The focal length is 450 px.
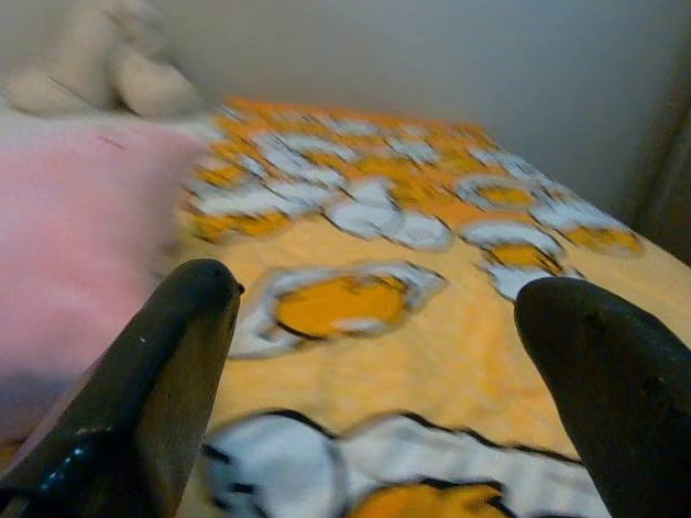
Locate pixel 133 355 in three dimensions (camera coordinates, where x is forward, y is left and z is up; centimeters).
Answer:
(6.5, 3.1, -1.4)

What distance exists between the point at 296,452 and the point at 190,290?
0.266 meters

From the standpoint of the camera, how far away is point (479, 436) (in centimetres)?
34.2

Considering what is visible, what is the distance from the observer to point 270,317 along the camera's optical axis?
43.4 cm

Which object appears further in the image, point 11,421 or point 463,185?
point 463,185

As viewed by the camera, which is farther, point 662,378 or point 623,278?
point 623,278

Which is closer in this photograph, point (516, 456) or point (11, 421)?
point (11, 421)

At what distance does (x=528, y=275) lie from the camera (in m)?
0.559

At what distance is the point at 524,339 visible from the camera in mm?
102

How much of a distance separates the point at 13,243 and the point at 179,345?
204 millimetres

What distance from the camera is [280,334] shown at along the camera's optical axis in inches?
16.16

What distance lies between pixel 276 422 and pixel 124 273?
0.158 meters

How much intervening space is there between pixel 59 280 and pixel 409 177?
75.8 centimetres

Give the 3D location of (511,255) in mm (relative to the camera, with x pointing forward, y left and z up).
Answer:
(605, -222, 4)

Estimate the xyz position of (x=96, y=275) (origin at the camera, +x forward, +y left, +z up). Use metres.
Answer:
(0.220, 0.122, -0.008)

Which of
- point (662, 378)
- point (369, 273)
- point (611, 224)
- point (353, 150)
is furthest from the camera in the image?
point (353, 150)

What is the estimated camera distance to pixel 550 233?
69.0cm

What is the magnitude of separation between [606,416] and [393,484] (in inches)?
10.60

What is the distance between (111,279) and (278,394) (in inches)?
6.62

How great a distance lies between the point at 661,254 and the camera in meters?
0.666

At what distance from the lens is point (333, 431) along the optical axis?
1.098ft

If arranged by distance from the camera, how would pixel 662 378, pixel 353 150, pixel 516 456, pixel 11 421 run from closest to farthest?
1. pixel 662 378
2. pixel 11 421
3. pixel 516 456
4. pixel 353 150

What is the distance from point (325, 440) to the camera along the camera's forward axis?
0.329m
